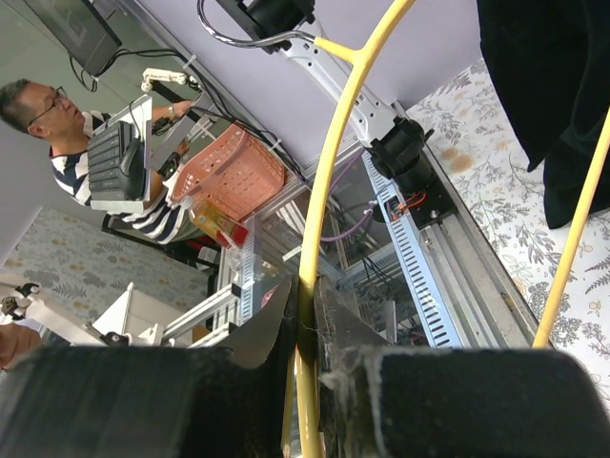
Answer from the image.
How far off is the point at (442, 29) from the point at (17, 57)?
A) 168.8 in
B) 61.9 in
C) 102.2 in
C
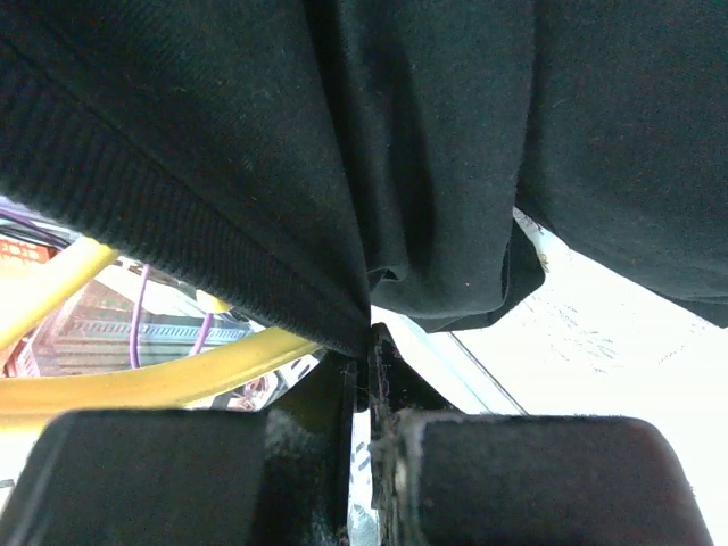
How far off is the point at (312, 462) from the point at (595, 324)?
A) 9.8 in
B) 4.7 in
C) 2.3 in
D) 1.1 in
A
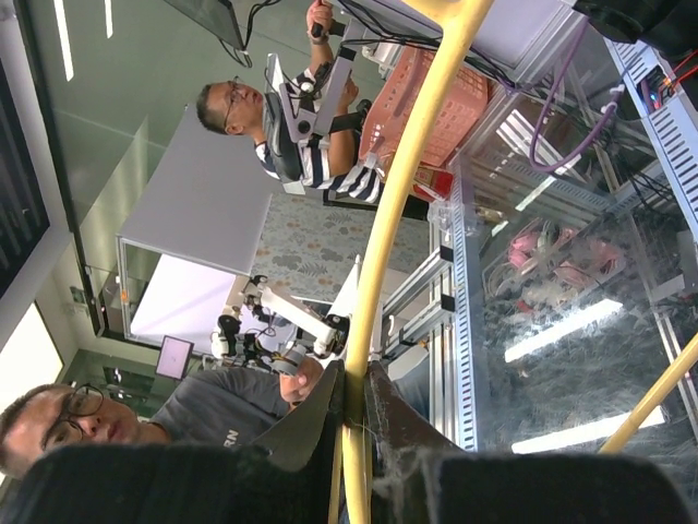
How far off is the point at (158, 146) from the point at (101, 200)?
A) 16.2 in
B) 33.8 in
B
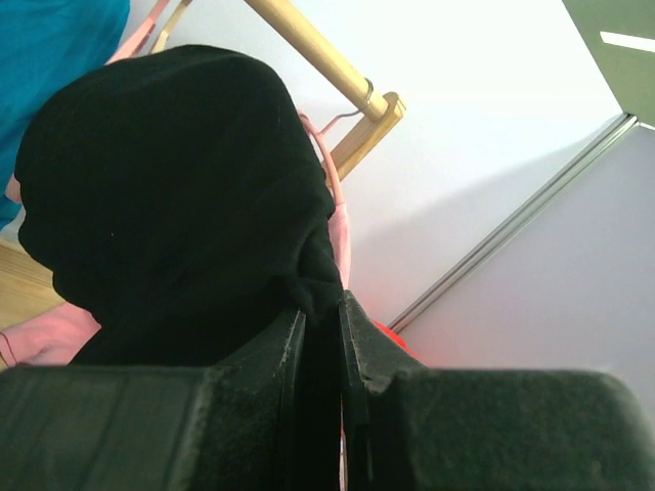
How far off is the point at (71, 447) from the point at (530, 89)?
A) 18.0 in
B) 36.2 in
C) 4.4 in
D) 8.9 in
B
